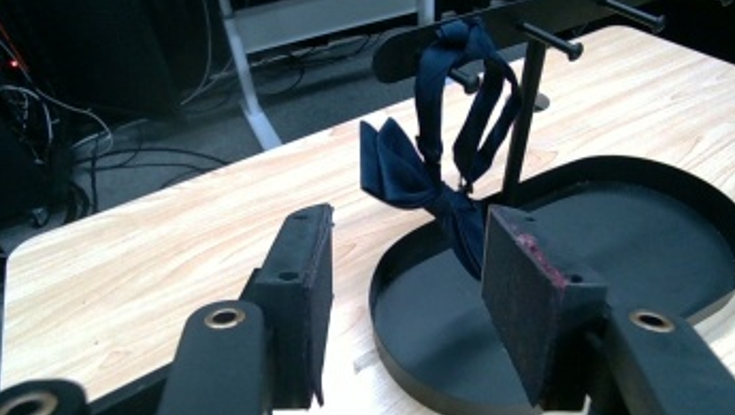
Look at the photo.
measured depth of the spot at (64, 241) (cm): 42.1
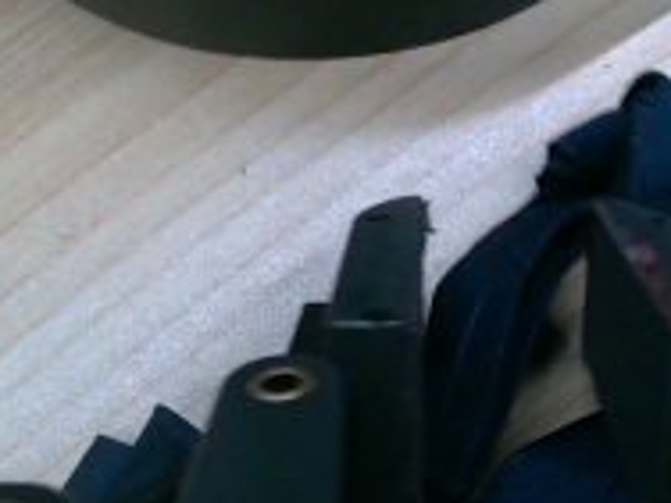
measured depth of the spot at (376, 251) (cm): 8.5
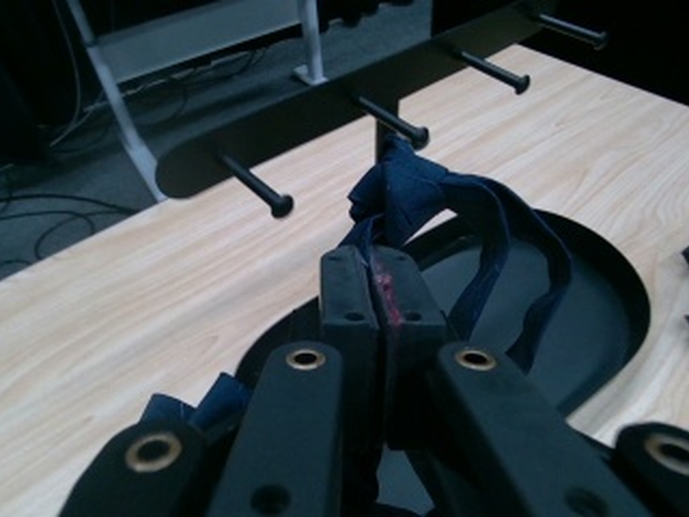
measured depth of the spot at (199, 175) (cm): 17.1
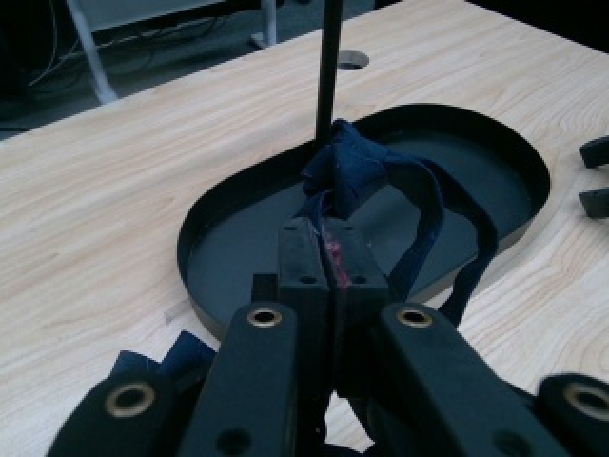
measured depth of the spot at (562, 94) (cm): 45.7
